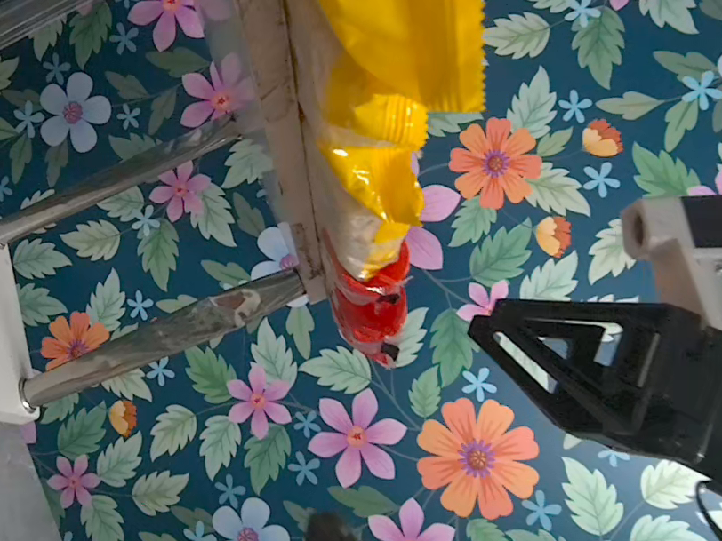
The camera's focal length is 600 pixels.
Query: Of the two, pixel (635,397) and pixel (99,427), which is closest to the camera?
Result: pixel (635,397)
Query: Pick the farther one: pixel (69,469) or pixel (0,431).
Result: pixel (69,469)
Query: How far are pixel (271,24) and pixel (99,427) from each other? In cm, please. Leave out the unit.
Result: 60.7
Query: Compare the depth of pixel (271,24) and pixel (359,359); which is closer to the camera?
Result: pixel (271,24)
